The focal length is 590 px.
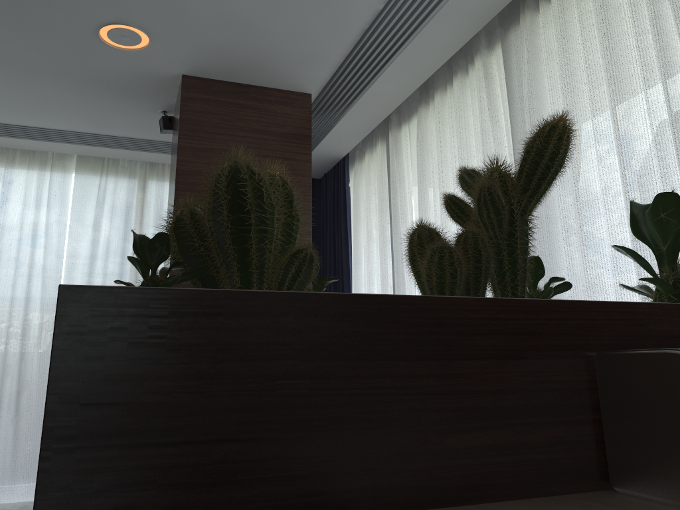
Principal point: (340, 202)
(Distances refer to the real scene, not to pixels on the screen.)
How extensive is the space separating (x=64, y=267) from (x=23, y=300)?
0.42 m

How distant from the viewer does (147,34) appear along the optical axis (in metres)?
3.01

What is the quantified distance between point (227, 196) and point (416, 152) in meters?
3.31

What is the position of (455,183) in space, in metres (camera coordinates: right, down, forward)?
(0.66, -0.11, 3.33)

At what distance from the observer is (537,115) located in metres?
2.63

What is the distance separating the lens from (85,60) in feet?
10.7

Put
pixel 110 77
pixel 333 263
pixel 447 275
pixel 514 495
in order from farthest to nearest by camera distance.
pixel 333 263 → pixel 110 77 → pixel 447 275 → pixel 514 495

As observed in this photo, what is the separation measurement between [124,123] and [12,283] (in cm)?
148

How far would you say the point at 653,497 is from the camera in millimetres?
578

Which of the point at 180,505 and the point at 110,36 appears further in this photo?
the point at 110,36

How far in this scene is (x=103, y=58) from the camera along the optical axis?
3234mm

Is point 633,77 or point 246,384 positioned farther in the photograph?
point 633,77

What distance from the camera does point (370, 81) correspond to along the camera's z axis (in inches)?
139

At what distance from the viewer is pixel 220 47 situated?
3145 mm

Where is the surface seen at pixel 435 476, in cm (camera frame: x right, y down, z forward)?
(9, 27, 57)

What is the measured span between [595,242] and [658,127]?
49cm

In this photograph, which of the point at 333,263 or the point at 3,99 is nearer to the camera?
the point at 3,99

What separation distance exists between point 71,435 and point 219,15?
8.71 ft

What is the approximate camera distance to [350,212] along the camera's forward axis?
17.1 feet

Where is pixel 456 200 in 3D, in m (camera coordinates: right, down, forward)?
(0.16, 0.00, 0.81)

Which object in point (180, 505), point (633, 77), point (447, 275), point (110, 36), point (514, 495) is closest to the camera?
point (180, 505)

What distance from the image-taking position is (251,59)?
3.27m

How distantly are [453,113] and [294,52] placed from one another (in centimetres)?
99
